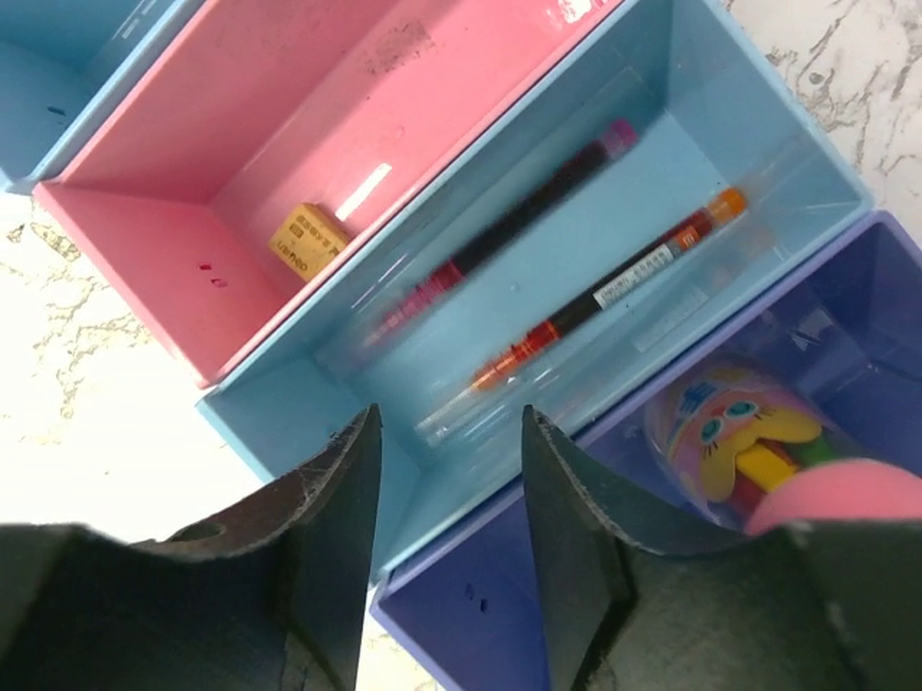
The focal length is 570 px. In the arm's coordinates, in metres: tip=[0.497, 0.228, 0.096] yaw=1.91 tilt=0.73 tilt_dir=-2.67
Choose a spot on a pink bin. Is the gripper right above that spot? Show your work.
Pink bin: pixel (280, 104)
Where the gripper would land: (474, 373)
Error right in the image ≈ -0.071 m
Error up in the image ≈ 0.100 m
Image right, in the arm's axes = (cos(yaw), sin(yaw)) = (cos(1.91), sin(1.91)) = (-0.333, 0.943)
Image up, in the arm's axes = (-sin(yaw), cos(yaw)) = (-0.943, -0.333)
Move = error right × image right + error up × image up = -0.071 × (-0.333, 0.943) + 0.100 × (-0.943, -0.333) = (-0.071, -0.100) m
New position = tip + move = (0.497, 0.228) + (-0.071, -0.100) = (0.426, 0.128) m
Distance to move = √((-0.071)² + (-0.100)²) = 0.123 m
Lined up (within 0.02 m)? 0.123 ≥ 0.02, so no
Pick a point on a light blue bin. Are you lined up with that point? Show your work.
Light blue bin: pixel (670, 65)
Where the gripper would land: (474, 373)
Error right in the image ≈ 0.061 m
Error up in the image ≈ 0.100 m
Image right, in the arm's axes = (cos(yaw), sin(yaw)) = (cos(1.91), sin(1.91)) = (-0.333, 0.943)
Image up, in the arm's axes = (-sin(yaw), cos(yaw)) = (-0.943, -0.333)
Move = error right × image right + error up × image up = 0.061 × (-0.333, 0.943) + 0.100 × (-0.943, -0.333) = (-0.115, 0.024) m
New position = tip + move = (0.497, 0.228) + (-0.115, 0.024) = (0.382, 0.252) m
Distance to move = √((-0.115)² + 0.024²) = 0.117 m
Lined up (within 0.02 m)? 0.117 ≥ 0.02, so no
